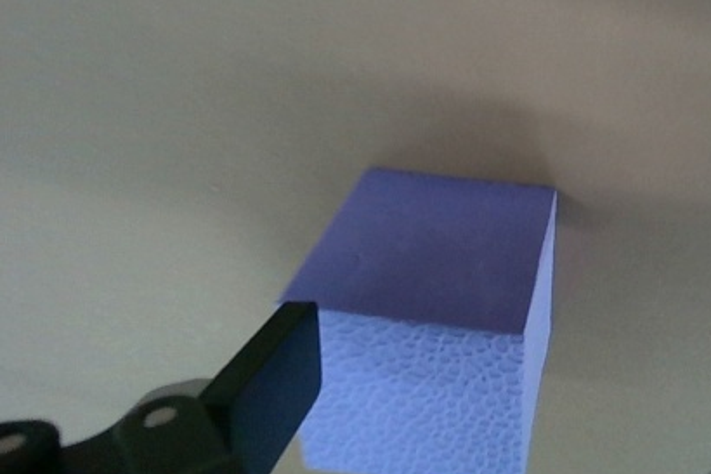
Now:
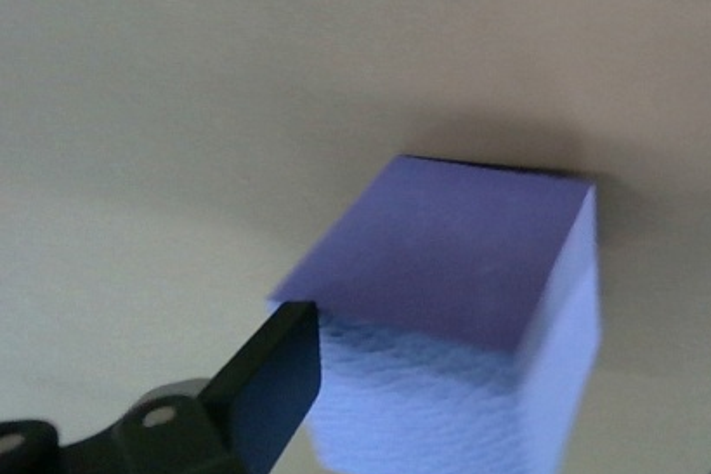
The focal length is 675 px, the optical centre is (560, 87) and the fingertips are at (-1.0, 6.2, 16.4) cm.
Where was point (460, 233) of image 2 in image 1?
[448, 236]
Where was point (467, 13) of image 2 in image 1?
[445, 26]
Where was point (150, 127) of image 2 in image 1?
[134, 123]
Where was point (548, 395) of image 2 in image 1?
[529, 383]
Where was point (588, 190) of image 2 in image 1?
[553, 196]
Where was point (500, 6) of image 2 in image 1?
[477, 21]
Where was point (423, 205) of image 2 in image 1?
[406, 213]
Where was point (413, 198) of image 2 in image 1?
[394, 206]
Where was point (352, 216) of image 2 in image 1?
[340, 222]
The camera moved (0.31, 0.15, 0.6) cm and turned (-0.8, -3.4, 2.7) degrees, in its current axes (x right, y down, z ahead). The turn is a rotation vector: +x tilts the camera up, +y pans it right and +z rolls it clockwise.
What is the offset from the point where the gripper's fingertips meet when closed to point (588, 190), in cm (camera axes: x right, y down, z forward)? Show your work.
Match in image 1: (553, 196)
Lens distortion: small
With the camera's turn undone = (553, 196) rotated by (0.8, 3.4, -2.7) degrees = (598, 186)
Shift in x = 598 - 588 = 10 px
Pixels from centre = 598 - 560 = 38 px
Depth = (focal length · move right - pixels from centre · move ahead) / shift = (675 · 0.31 - 38 · 0.6) / 10 = (209.25 - 22.8) / 10 = 186.45 / 10 = 18.6 cm
Right of the camera = (x - centre x) · depth / focal length = (588 - 560) · 18.6 / 675 = 0.8 cm
Down from the camera = (y - centre y) · depth / focal length = (190 - 87) · 18.6 / 675 = 2.8 cm
From the fingertips = (right, down, depth) - fingertips = (0.8, 2.8, 18.6) - (-1.0, 6.2, 16.4) = (1.8, -3.4, 2.2) cm
If I closed now, would that point be between the fingertips? no
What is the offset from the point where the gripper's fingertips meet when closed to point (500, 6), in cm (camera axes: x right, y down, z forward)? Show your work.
Match in image 1: (477, 21)
Lens distortion: small
With the camera's turn undone = (477, 21) rotated by (0.8, 3.4, -2.7) degrees = (514, 15)
Shift in x = 514 - 500 = 14 px
Pixels from centre = 514 - 560 = -46 px
Depth = (focal length · move right - pixels from centre · move ahead) / shift = (675 · 0.31 - (-46) · 0.6) / 14 = (209.25 - (-27.6)) / 14 = 236.85 / 14 = 16.9 cm
Right of the camera = (x - centre x) · depth / focal length = (500 - 560) · 16.9 / 675 = -1.5 cm
Down from the camera = (y - centre y) · depth / focal length = (6 - 87) · 16.9 / 675 = -2.0 cm
From the fingertips = (right, down, depth) - fingertips = (-1.5, -2.0, 16.9) - (-1.0, 6.2, 16.4) = (-0.5, -8.2, 0.5) cm
If I closed now, would that point be between the fingertips? no
